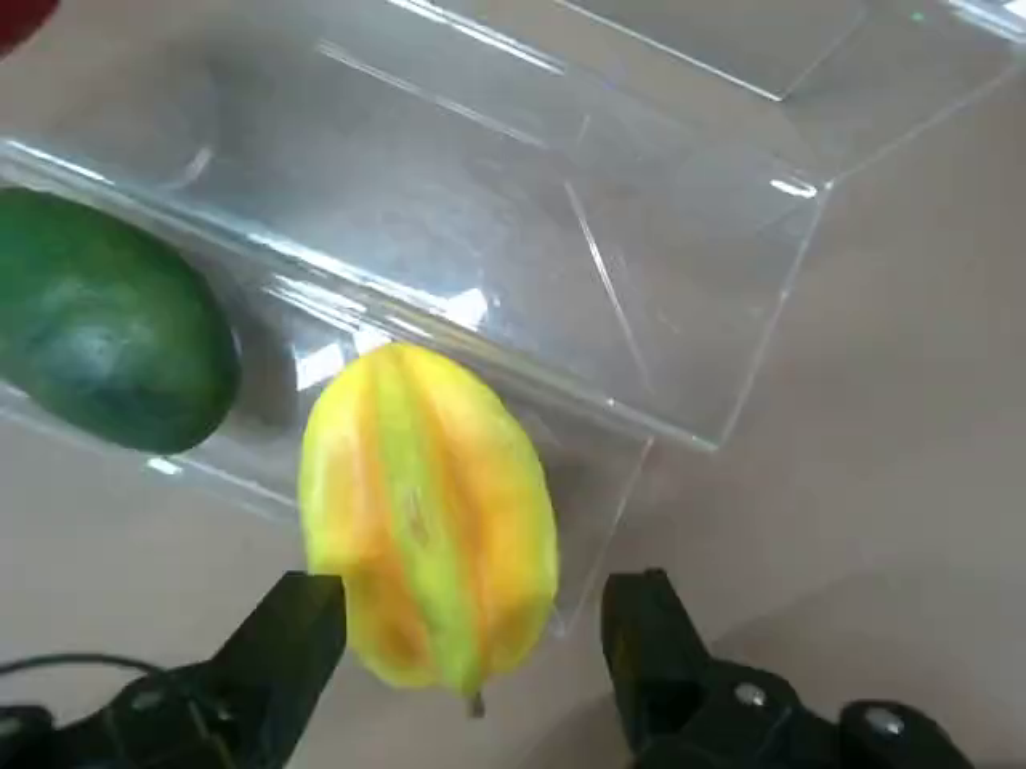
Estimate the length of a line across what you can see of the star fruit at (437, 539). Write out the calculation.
Physical span ≈ 10.1 cm
Endpoints: (347, 366), (507, 671)
Span in the image = √((507 - 347)² + (671 - 366)²) = 344 px
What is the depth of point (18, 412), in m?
0.240
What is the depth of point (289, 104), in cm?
24.3
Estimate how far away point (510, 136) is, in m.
0.249
